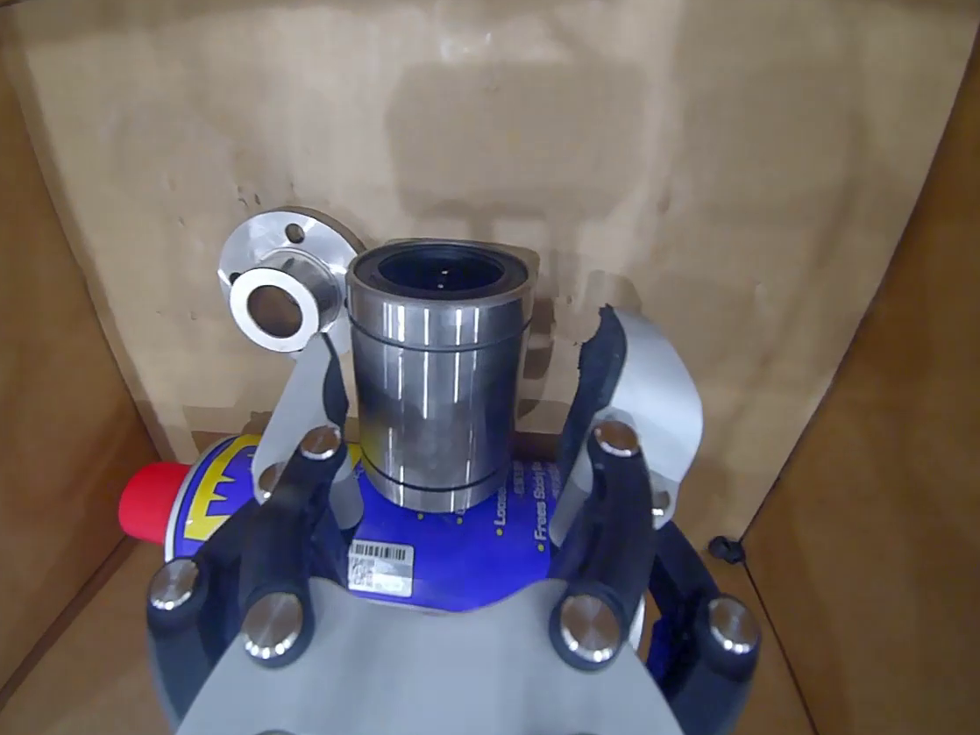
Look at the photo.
<question>If someone looks at a mirrored copy of this photo, which side, left or right, should they search for the round flange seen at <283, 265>?
A: left B: right</question>
<answer>B</answer>
<question>If I want to set a napkin beside the shiny metal cylinder seen at <439, 316> on the side facing the round flange, which side of the shiny metal cylinder seen at <439, 316> is that in the image, left or right?
A: right B: left</question>
<answer>B</answer>
